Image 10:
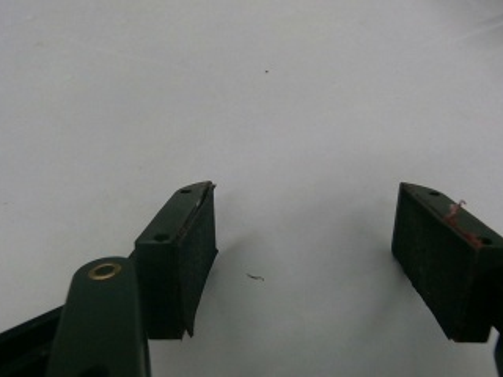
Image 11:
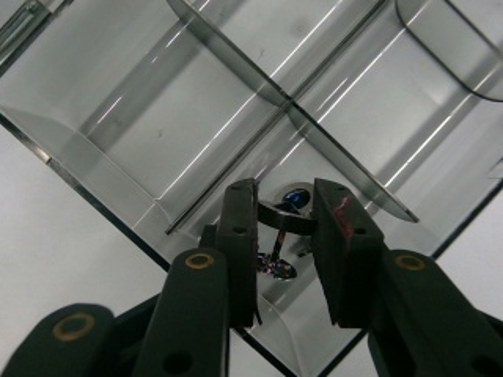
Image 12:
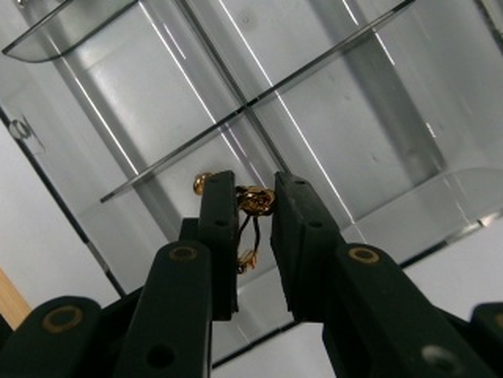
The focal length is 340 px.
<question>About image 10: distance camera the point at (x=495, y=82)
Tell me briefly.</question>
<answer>That's 5.4 inches.</answer>
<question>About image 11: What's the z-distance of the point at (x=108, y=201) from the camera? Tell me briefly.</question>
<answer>It's about 3.8 inches away.</answer>
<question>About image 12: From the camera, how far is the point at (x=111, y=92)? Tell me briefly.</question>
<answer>Roughly 5.2 inches.</answer>
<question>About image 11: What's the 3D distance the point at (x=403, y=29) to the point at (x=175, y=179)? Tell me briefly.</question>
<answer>Around 4.2 inches.</answer>
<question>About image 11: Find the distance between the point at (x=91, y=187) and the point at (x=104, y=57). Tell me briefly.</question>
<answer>Approximately 2.5 inches.</answer>
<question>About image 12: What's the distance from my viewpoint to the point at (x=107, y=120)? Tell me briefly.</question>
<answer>It's roughly 5.2 inches from the lens.</answer>
